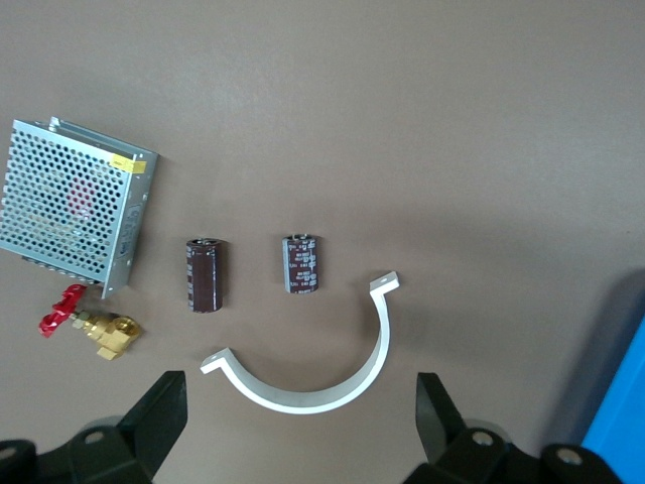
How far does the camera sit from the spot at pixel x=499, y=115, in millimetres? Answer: 321
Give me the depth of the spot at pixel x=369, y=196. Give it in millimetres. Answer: 341
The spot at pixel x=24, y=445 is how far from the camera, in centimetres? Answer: 10.1
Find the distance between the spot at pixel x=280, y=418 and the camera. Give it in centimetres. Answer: 39.3
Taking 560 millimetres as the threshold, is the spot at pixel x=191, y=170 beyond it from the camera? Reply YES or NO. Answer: NO
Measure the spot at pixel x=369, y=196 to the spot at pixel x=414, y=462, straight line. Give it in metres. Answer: 0.276
